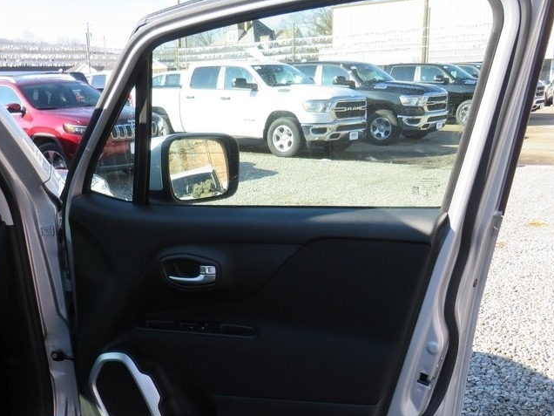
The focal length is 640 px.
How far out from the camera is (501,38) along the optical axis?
1.51m

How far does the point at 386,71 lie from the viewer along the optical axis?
5.73ft

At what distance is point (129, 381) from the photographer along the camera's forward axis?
1.85m

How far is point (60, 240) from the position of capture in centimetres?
203

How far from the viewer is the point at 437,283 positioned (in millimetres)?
1595

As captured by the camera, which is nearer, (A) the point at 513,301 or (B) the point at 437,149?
(B) the point at 437,149

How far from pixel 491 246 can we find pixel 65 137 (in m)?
9.12

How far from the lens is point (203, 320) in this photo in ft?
5.99

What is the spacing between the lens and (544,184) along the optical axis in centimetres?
1000

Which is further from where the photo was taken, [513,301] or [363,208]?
[513,301]

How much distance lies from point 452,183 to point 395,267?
0.82 feet

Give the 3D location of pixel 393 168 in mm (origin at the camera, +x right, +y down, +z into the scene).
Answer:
(311, -104, 1761)

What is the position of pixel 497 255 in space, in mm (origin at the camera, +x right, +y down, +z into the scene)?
(2082, 462, 6189)

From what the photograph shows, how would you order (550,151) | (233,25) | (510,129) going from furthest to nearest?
(550,151), (233,25), (510,129)

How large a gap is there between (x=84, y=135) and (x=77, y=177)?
137 millimetres

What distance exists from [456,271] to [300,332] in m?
0.44

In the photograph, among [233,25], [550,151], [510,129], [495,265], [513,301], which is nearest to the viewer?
[510,129]

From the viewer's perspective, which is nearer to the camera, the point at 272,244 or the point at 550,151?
the point at 272,244

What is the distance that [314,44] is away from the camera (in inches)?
70.3

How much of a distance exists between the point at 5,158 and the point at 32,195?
169mm

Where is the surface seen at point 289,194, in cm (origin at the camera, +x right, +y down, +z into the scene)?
(4, -4, 187)

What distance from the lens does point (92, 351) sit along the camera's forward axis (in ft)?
6.26

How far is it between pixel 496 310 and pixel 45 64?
3792 cm
